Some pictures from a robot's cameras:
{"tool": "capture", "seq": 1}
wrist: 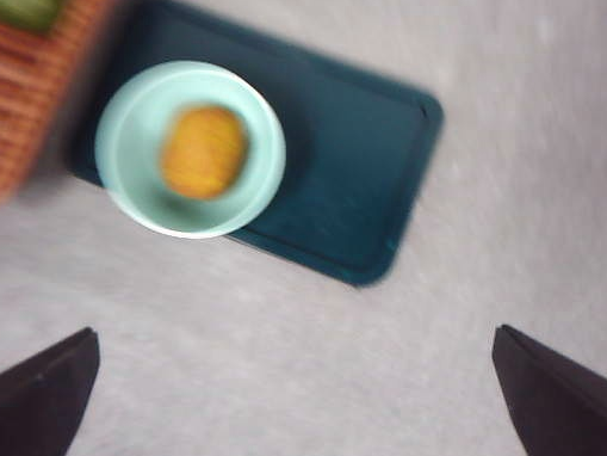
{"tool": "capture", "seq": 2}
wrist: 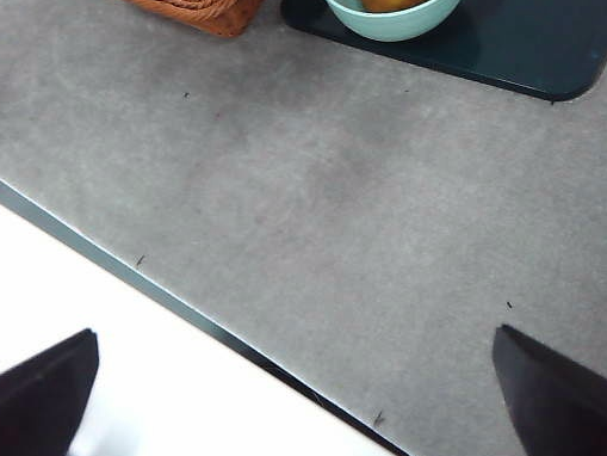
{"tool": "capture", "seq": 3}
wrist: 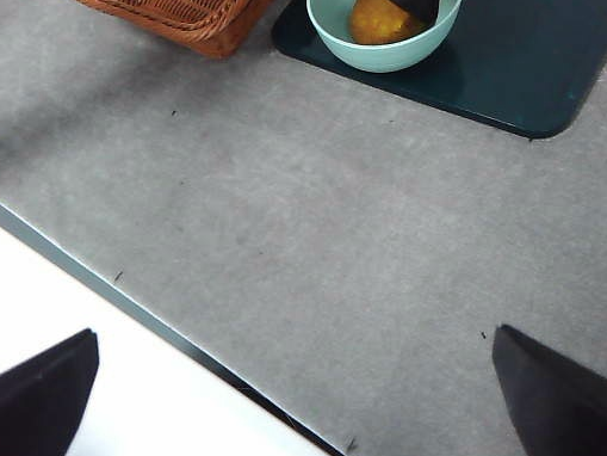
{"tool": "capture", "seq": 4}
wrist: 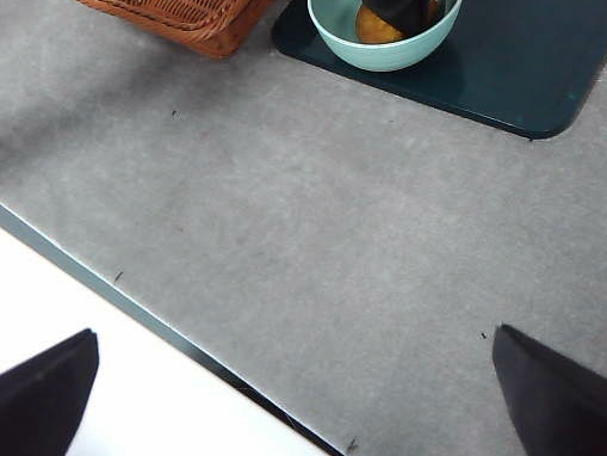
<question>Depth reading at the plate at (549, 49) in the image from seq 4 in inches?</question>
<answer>Maybe 16.4 inches.</answer>
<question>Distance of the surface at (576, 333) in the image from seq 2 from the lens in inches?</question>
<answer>Depth: 12.6 inches.</answer>
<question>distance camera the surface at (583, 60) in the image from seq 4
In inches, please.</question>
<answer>Looks like 15.9 inches.</answer>
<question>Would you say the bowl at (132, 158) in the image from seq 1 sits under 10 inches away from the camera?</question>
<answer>No.</answer>
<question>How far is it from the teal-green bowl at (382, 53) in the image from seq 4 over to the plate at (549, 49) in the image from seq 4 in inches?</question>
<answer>Approximately 5.2 inches.</answer>
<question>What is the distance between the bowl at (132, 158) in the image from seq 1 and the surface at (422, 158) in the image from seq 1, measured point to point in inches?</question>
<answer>It comes to 8.5 inches.</answer>
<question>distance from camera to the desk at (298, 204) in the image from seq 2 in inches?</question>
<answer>I'd say 15.9 inches.</answer>
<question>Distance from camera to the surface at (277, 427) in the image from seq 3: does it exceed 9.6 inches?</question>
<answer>Yes.</answer>
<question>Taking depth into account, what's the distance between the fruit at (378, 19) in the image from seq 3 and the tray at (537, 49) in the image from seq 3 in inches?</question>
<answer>Close to 4.9 inches.</answer>
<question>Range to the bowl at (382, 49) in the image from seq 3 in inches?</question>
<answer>It's 15.3 inches away.</answer>
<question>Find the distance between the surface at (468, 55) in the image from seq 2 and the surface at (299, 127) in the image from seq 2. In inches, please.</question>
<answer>Roughly 5.5 inches in a straight line.</answer>
